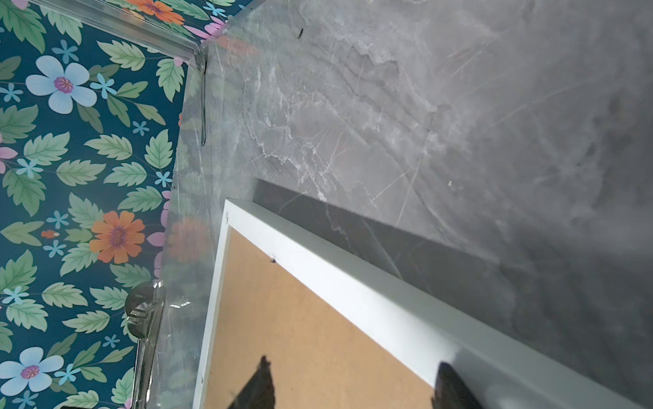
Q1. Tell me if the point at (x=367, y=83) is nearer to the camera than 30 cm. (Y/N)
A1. Y

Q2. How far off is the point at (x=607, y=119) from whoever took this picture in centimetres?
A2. Approx. 8.6 cm

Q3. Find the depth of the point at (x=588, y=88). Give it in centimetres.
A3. Approx. 9.1 cm

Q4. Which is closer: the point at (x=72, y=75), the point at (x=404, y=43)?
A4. The point at (x=404, y=43)

